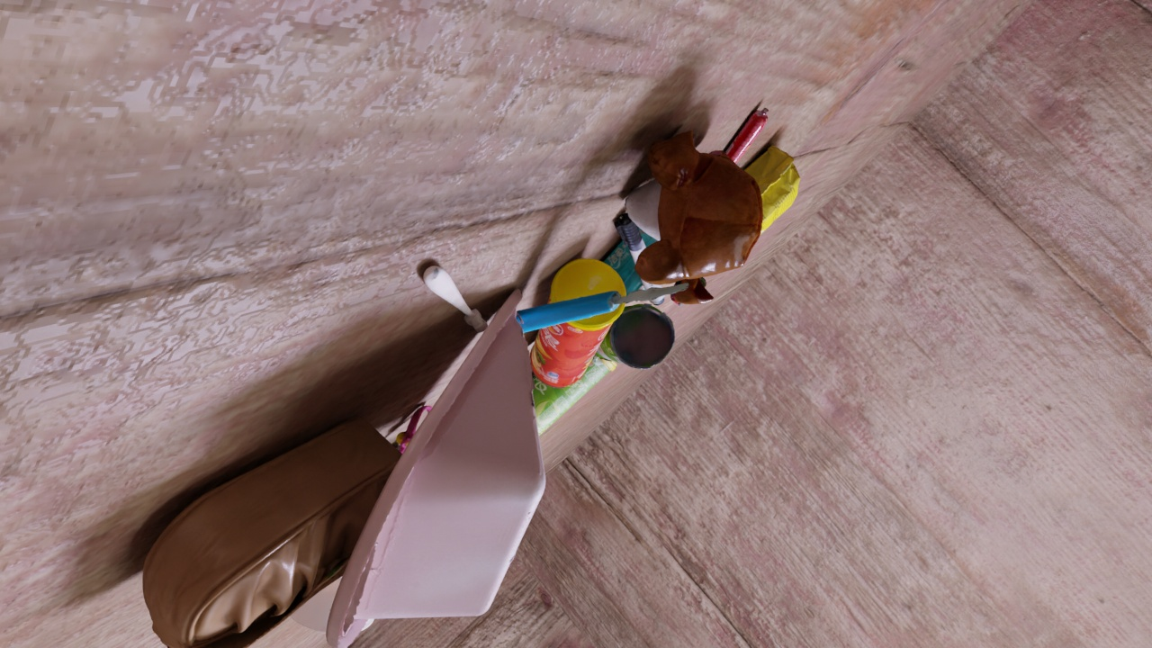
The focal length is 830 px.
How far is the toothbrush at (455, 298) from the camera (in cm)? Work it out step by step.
Opposite edges: (425, 268), (485, 328)
True span across the line of sight ≈ 6.2 cm
Span in pixels = sqrt((485 - 425)^2 + (328 - 268)^2) = 85 px
Distance = focal length * true span / span in pixels = 830 * 6.2 / 85 = 60.5 cm
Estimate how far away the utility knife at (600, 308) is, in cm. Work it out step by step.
Opposite edges: (517, 323), (684, 283)
True span across the line of sight ≈ 14.4 cm
Span in pixels = sqrt((684 - 517)^2 + (323 - 283)^2) = 172 px
Distance = focal length * true span / span in pixels = 830 * 14.4 / 172 = 69.5 cm
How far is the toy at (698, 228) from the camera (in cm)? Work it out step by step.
Opposite edges: (690, 131), (690, 304)
True span across the line of sight ≈ 14.9 cm
Span in pixels = 304 - 131 = 173 px
Distance = focal length * true span / span in pixels = 830 * 14.9 / 173 = 71.5 cm
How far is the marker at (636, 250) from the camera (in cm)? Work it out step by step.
Opposite edges: (619, 213), (661, 304)
True span across the line of sight ≈ 10.0 cm
Span in pixels = sqrt((661 - 619)^2 + (304 - 213)^2) = 100 px
Distance = focal length * true span / span in pixels = 830 * 10.0 / 100 = 83.0 cm
